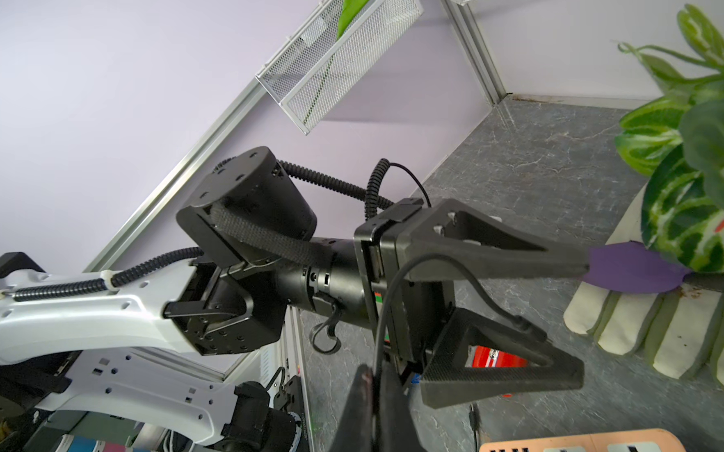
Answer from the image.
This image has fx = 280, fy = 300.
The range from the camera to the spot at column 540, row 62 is 52.5 centimetres.
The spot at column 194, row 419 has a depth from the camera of 37.4 centimetres.
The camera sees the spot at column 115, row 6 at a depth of 44.9 centimetres.
